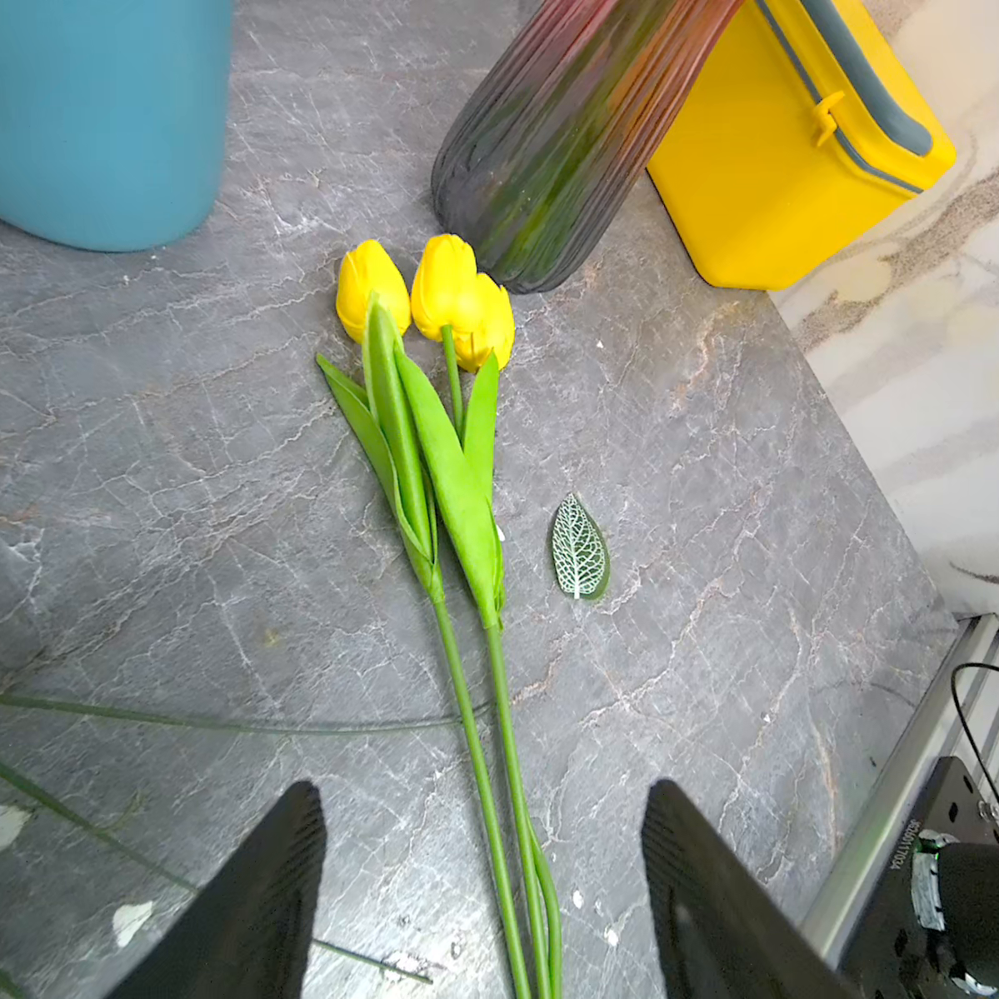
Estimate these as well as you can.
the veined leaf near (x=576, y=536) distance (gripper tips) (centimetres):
20.4
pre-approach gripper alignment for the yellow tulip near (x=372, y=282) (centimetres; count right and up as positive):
(-4.5, 5.5)
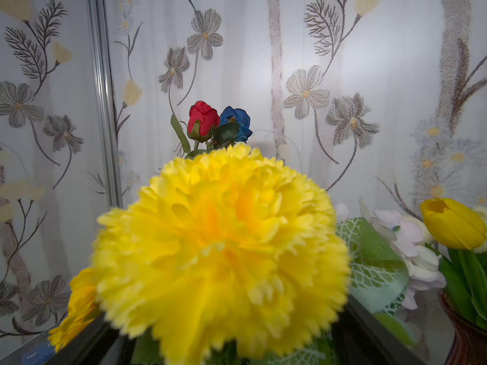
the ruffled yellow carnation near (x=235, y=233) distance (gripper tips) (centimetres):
5.0
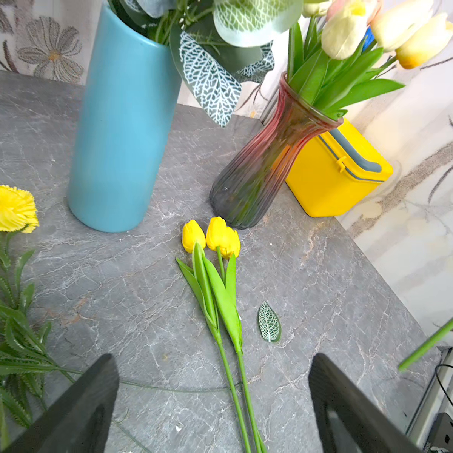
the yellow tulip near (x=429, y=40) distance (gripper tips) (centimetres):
31.3
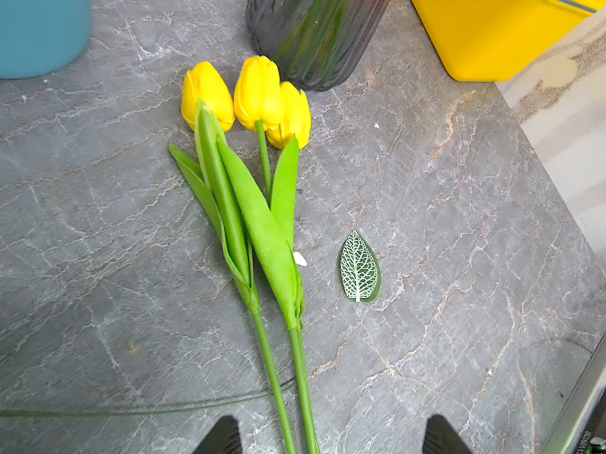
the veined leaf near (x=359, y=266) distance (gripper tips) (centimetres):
18.2
